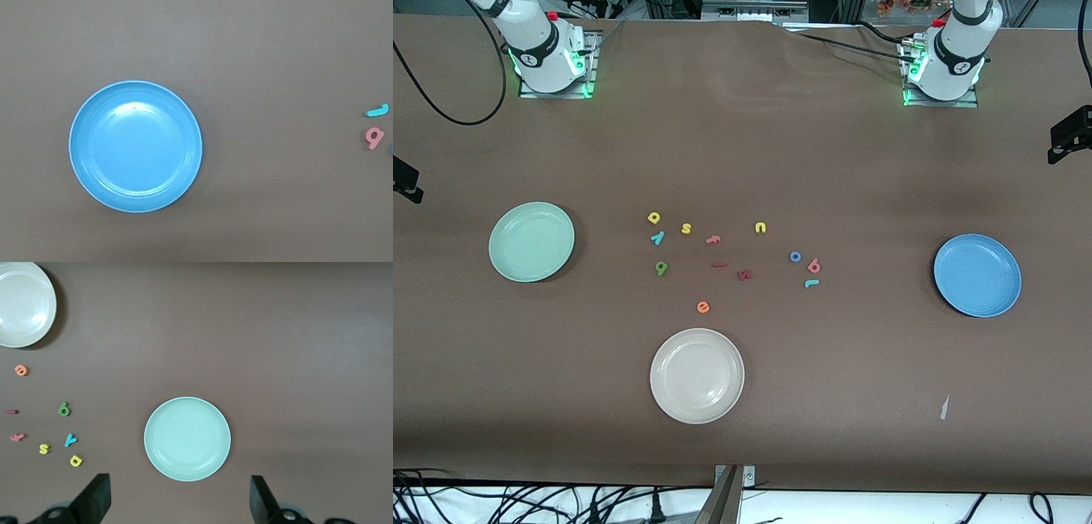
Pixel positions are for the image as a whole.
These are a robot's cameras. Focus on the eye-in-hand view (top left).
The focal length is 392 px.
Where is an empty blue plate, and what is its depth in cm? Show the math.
Pixel: (135, 145)
Opposite edges: (69, 147), (203, 147)
Span in the image = 203 - 69 = 134 px
Physical span ≈ 19.8 cm
Depth = focal length · physical span / span in the image = 392 · 19.8 / 134 = 57.9 cm
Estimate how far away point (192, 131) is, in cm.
58.2
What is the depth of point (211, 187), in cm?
61.7
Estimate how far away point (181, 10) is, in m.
0.571
